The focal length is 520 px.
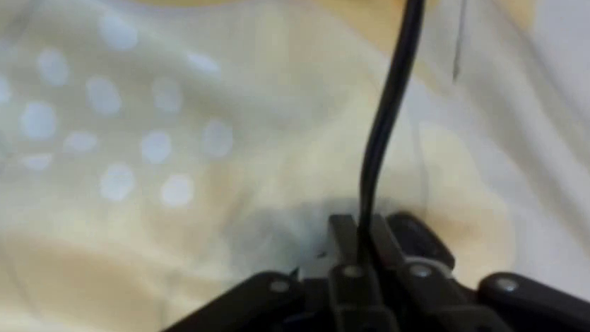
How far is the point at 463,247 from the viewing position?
271 millimetres

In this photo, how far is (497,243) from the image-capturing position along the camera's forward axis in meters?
0.273

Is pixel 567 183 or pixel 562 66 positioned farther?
pixel 567 183

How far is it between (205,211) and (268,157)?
41mm

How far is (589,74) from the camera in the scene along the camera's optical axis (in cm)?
24.1

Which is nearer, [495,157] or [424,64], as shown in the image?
[424,64]

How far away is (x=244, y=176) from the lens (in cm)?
23.9

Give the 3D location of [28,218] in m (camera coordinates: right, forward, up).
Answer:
(-0.120, 0.224, -0.024)

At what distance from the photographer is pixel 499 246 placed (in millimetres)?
274

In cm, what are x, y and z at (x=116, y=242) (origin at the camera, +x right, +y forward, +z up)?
(-8.6, 24.4, -3.7)

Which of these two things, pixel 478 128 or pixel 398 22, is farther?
pixel 478 128

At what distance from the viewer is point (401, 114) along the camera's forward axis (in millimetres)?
236

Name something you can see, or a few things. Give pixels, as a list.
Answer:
- black clock cable (393, 93)

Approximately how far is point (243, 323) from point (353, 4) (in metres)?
0.154

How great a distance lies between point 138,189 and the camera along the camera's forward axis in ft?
0.762

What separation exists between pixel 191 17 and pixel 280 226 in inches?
4.18

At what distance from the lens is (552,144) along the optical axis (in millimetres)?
254

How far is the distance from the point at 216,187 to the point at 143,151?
0.125 feet
